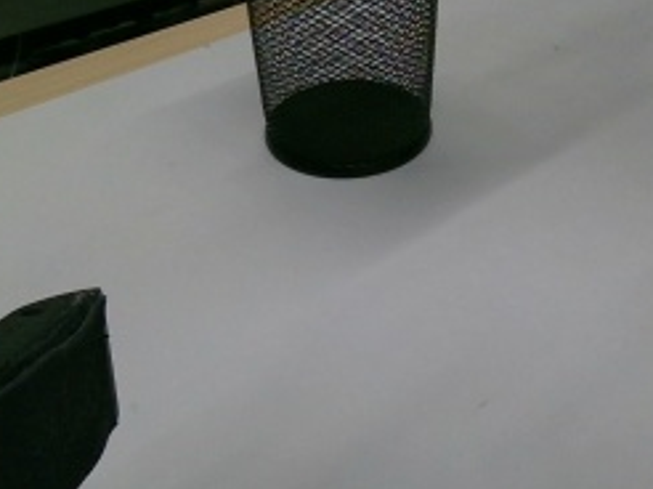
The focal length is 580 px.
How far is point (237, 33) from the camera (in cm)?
40.0
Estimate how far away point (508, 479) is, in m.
0.165
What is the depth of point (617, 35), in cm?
35.7
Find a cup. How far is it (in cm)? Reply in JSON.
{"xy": [343, 75], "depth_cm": 23.4}
